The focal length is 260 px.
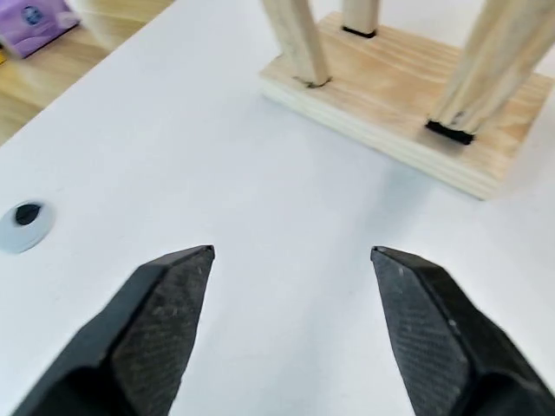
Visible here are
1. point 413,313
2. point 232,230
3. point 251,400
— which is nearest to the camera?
point 413,313

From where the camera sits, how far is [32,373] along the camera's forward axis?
0.193m

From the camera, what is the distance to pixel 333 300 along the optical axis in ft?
0.632

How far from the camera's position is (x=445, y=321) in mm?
56

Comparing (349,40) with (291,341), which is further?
(349,40)

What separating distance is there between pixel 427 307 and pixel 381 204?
6.75 inches

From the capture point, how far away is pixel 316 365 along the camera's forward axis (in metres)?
0.175

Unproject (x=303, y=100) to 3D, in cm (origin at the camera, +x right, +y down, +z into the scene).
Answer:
(1.8, -12.8, 26.4)

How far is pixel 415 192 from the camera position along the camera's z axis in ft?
0.735

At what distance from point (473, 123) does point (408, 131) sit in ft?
0.152

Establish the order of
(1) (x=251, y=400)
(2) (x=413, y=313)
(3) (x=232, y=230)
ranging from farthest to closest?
(3) (x=232, y=230) → (1) (x=251, y=400) → (2) (x=413, y=313)

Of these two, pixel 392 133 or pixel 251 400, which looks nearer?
pixel 251 400

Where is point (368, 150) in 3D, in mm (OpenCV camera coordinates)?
(78, -73, 248)

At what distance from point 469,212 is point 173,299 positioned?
22.9cm

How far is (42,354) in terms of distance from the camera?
0.650 ft

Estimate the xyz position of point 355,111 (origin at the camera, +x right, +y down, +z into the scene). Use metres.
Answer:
(0.064, -0.107, 0.241)

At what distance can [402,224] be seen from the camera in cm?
21.2

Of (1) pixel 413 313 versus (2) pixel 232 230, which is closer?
(1) pixel 413 313

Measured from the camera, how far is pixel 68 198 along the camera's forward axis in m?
0.264

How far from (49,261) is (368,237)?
27.9 centimetres

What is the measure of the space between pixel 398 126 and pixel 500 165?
8.2cm

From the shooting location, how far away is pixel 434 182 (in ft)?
0.744

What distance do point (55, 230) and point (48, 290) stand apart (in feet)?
0.194
